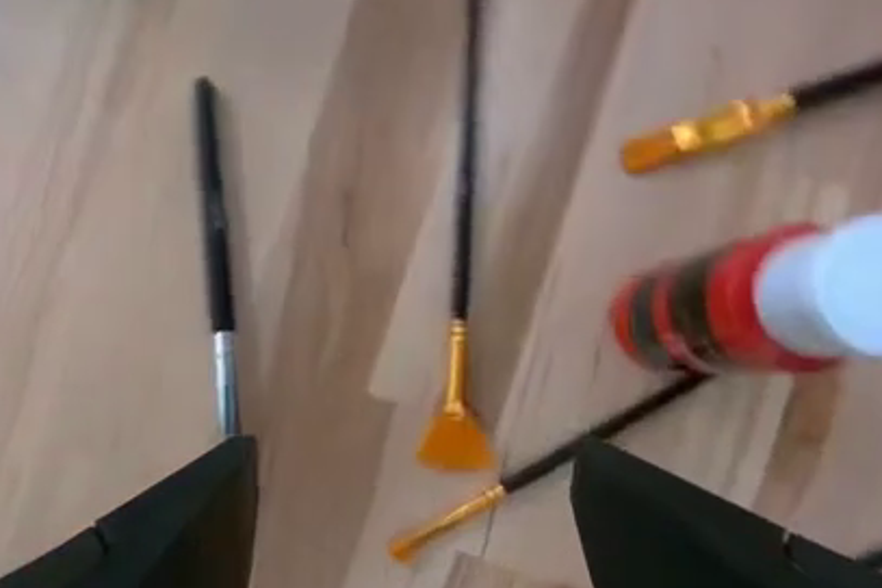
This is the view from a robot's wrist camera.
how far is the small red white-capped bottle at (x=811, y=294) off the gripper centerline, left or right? Right by 8.0 centimetres
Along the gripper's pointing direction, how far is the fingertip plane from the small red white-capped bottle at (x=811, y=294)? 3.7 centimetres
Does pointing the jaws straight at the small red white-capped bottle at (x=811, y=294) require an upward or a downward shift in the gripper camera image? Up
